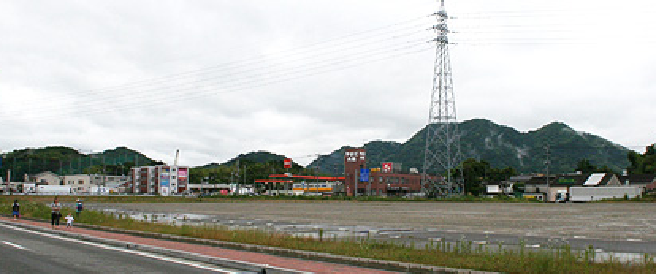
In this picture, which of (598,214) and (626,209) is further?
(626,209)

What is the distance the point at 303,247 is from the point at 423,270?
4723 mm

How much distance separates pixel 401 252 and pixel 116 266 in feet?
23.0

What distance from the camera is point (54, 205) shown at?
97.7ft

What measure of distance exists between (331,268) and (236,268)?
2457 mm

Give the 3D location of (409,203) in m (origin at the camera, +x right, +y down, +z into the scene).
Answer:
(10.64, 8.68, 76.07)

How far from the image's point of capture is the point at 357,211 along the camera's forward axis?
50.2 m

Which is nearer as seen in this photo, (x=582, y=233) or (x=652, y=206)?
(x=582, y=233)

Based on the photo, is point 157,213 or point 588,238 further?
point 157,213

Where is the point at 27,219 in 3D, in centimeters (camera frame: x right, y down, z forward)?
(-1968, 542, 3871)

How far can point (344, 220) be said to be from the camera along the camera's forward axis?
34312 mm

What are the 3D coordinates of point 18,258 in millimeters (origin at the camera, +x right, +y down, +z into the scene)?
(-8387, 3310, 15975)

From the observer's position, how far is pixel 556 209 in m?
54.3

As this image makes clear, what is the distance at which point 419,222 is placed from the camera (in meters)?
32.6

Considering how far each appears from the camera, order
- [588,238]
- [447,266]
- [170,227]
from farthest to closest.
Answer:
[170,227], [588,238], [447,266]

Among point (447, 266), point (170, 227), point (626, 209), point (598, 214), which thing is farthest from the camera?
point (626, 209)

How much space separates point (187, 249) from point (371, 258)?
672 centimetres

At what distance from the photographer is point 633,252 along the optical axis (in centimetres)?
1600

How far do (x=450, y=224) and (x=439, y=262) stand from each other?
736 inches

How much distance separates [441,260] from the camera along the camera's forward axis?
12968 millimetres

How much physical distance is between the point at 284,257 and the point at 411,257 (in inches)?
150

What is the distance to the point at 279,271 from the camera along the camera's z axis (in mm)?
13023

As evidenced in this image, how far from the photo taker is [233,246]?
18.1 m
